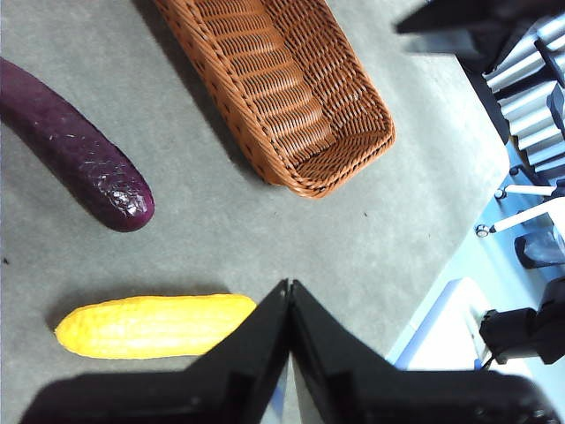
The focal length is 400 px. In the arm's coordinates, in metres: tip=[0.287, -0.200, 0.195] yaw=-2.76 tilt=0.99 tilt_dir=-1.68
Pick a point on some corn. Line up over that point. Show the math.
Corn: pixel (154, 326)
Where the gripper would land: (145, 350)
Gap right in the picture ≈ 0.002 m
Gap up in the picture ≈ 0.013 m
Picture right, in the arm's axes = (cos(yaw), sin(yaw)) = (cos(-2.76), sin(-2.76)) = (-0.928, -0.372)
Picture up, in the arm's axes = (-sin(yaw), cos(yaw)) = (0.372, -0.928)
Move = gap right * picture right + gap up * picture up = 0.002 * (-0.928, -0.372) + 0.013 * (0.372, -0.928) = (0.003, -0.013) m
New position = tip + move = (0.287, -0.200) + (0.003, -0.013) = (0.290, -0.213) m
Distance to move = sqrt(0.003^2 + (-0.013)^2) = 0.013 m
Lined up before moving (within 0.02 m)? 0.013 < 0.02, so yes
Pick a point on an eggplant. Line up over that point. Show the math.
Eggplant: pixel (75, 146)
Where the gripper would land: (145, 350)
Gap right in the picture ≈ -0.065 m
Gap up in the picture ≈ 0.117 m
Picture right, in the arm's axes = (cos(yaw), sin(yaw)) = (cos(-2.76), sin(-2.76)) = (-0.928, -0.372)
Picture up, in the arm's axes = (-sin(yaw), cos(yaw)) = (0.372, -0.928)
Move = gap right * picture right + gap up * picture up = -0.065 * (-0.928, -0.372) + 0.117 * (0.372, -0.928) = (0.104, -0.084) m
New position = tip + move = (0.287, -0.200) + (0.104, -0.084) = (0.391, -0.284) m
Distance to move = sqrt(0.104^2 + (-0.084)^2) = 0.134 m
Lined up before moving (within 0.02 m)? 0.134 >= 0.02, so no
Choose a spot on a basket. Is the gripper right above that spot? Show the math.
Basket: pixel (274, 84)
Where the gripper would land: (145, 350)
Gap right in the picture ≈ 0.097 m
Gap up in the picture ≈ 0.281 m
Picture right, in the arm's axes = (cos(yaw), sin(yaw)) = (cos(-2.76), sin(-2.76)) = (-0.928, -0.372)
Picture up, in the arm's axes = (-sin(yaw), cos(yaw)) = (0.372, -0.928)
Move = gap right * picture right + gap up * picture up = 0.097 * (-0.928, -0.372) + 0.281 * (0.372, -0.928) = (0.015, -0.297) m
New position = tip + move = (0.287, -0.200) + (0.015, -0.297) = (0.302, -0.497) m
Distance to move = sqrt(0.015^2 + (-0.297)^2) = 0.297 m
Lined up (within 0.02 m)? 0.297 >= 0.02, so no
